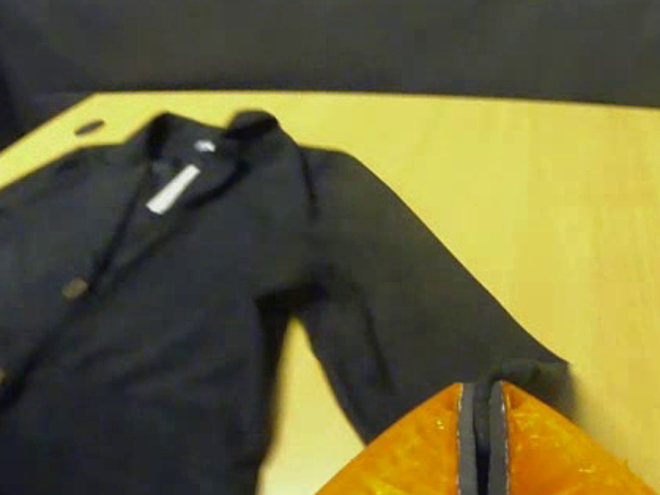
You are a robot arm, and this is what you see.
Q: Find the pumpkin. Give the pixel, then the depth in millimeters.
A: Not visible.
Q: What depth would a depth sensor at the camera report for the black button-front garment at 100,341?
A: Roughly 362 mm.
